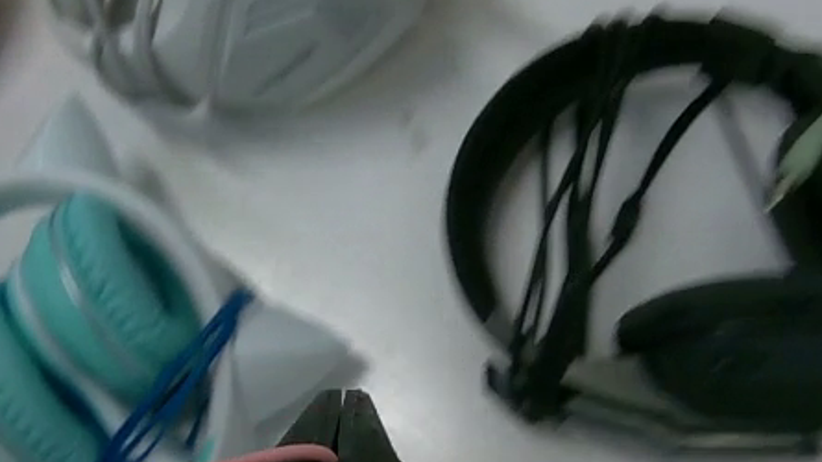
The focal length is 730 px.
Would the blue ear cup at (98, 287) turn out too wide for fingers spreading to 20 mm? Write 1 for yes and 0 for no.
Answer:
1
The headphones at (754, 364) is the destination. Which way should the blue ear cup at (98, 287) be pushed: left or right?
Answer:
Right
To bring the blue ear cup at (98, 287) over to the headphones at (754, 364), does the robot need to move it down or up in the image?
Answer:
Down
